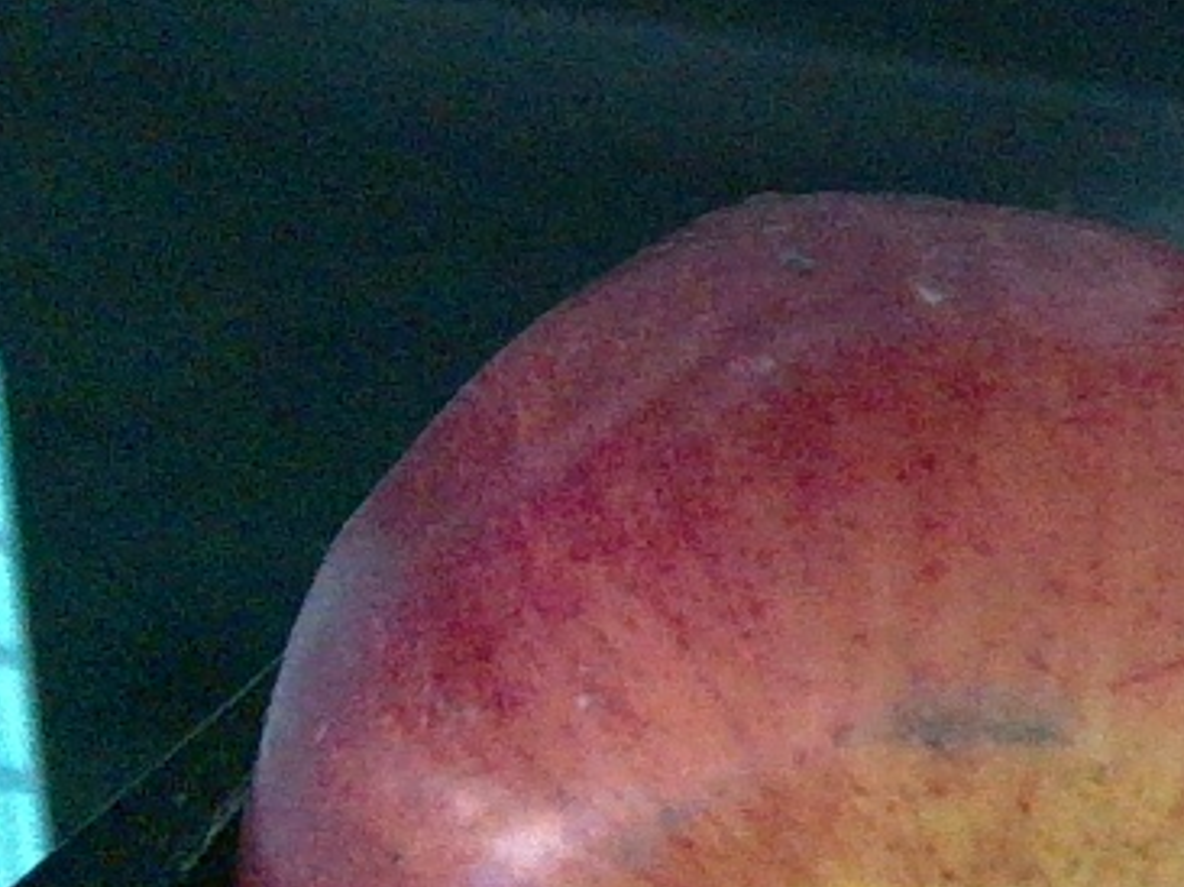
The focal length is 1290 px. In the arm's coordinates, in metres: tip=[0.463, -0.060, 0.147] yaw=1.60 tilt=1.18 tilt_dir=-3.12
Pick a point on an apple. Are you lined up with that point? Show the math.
Apple: at (920, 668)
Going straight down, the gripper lands at: (881, 650)
Gap right in the picture ≈ -0.003 m
Gap up in the picture ≈ -0.021 m
Picture right, in the arm's axes = (cos(yaw), sin(yaw)) = (cos(1.60), sin(1.60)) = (-0.029, 1.000)
Picture up, in the arm's axes = (-sin(yaw), cos(yaw)) = (-1.000, -0.029)
Move = gap right × picture right + gap up × picture up = -0.003 × (-0.029, 1.000) + (-0.021) × (-1.000, -0.029) = (0.021, -0.002) m
New position = tip + move = (0.463, -0.060) + (0.021, -0.002) = (0.484, -0.062) m
Length of the move = √(0.021² + (-0.002)²) = 0.021 m
Lined up (within 0.02 m)? 0.021 ≥ 0.02, so no
